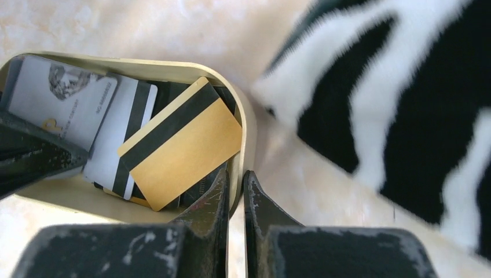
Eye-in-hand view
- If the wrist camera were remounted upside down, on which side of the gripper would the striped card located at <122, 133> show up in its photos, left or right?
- Right
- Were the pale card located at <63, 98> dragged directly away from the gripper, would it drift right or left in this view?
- Left
